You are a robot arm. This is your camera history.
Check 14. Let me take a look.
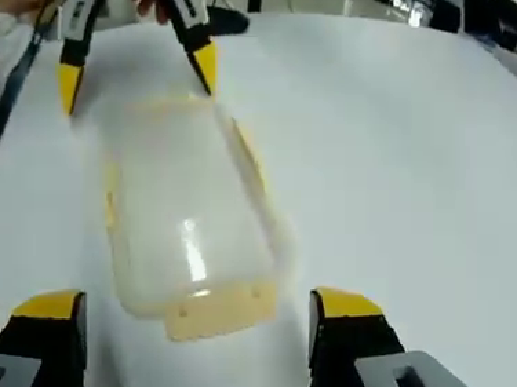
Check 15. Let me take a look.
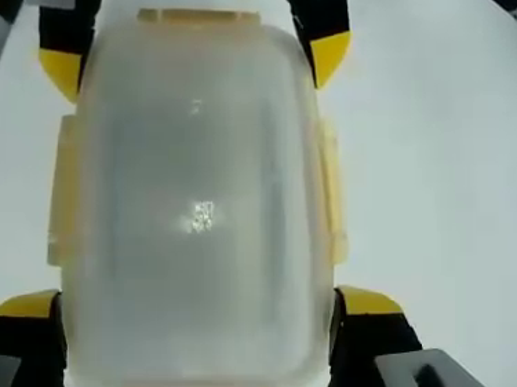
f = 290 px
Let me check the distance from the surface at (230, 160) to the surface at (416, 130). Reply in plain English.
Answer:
Best guess: 0.206 m.
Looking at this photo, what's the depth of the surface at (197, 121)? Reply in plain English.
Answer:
Somewhere near 0.123 m.
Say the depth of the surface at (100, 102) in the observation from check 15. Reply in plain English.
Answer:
Maybe 0.109 m.
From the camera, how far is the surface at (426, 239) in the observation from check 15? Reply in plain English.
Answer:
Roughly 0.223 m.
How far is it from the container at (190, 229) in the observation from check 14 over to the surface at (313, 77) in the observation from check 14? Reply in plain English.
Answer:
I'd say 0.239 m.
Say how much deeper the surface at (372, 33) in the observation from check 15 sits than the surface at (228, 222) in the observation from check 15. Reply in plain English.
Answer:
The surface at (372, 33) in the observation from check 15 is farther by 0.135 m.
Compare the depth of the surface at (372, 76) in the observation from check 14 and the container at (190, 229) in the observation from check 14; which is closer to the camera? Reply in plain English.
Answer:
Closer: the container at (190, 229) in the observation from check 14
